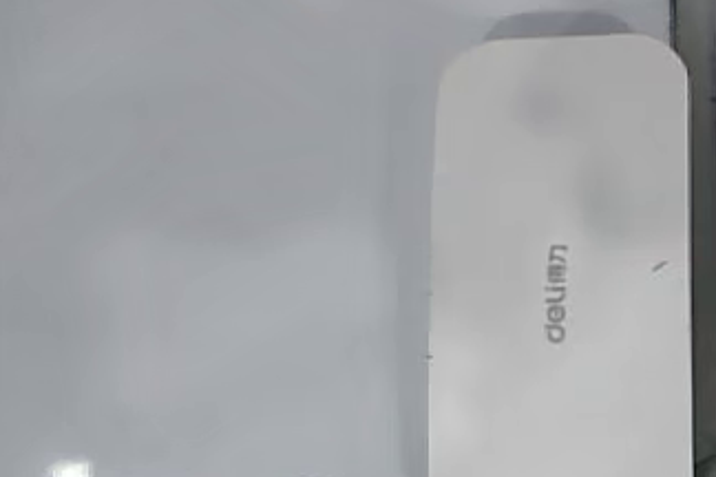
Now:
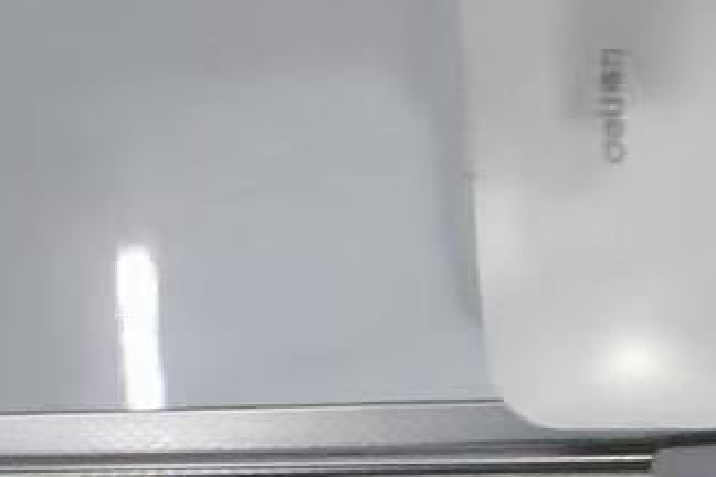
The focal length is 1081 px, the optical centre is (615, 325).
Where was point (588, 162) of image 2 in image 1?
[531, 341]
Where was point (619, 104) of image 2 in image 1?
[562, 293]
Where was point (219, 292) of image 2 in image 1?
[164, 454]
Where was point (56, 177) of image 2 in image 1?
[15, 340]
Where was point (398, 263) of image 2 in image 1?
[342, 431]
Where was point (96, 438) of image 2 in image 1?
out of view
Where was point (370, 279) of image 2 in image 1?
[313, 445]
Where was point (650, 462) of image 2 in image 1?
out of view
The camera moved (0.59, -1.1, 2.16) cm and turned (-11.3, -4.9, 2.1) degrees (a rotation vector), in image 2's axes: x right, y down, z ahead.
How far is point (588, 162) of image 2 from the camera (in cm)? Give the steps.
Same point in image 1: (531, 341)
Lens distortion: small
Without the rotation = (531, 341) rotated by (11.3, 4.9, -2.1) degrees = (620, 127)
Shift in y = 127 − 162 = -35 px
Pixels from centre = 127 − 325 = -198 px
Depth = (focal length × move down − pixels from centre × move ahead) ÷ shift = (1081 × (-1.1) − (-198) × 2.16) ÷ (-35) = (-1189.1 − (-427.68)) ÷ (-35) = -761.42 ÷ (-35) = 21.8 cm
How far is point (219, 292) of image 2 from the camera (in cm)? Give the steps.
Same point in image 1: (164, 454)
Lens distortion: small
Without the rotation = (164, 454) rotated by (11.3, 4.9, -2.1) degrees = (272, 253)
Shift in x = 272 − 219 = 53 px
Pixels from centre = 272 − 615 = -343 px
Depth = (focal length × move right − pixels from centre × move ahead) ÷ shift = (1081 × 0.59 − (-343) × 2.16) ÷ 53 = (637.79 − (-740.88)) ÷ 53 = 1378.67 ÷ 53 = 26.0 cm
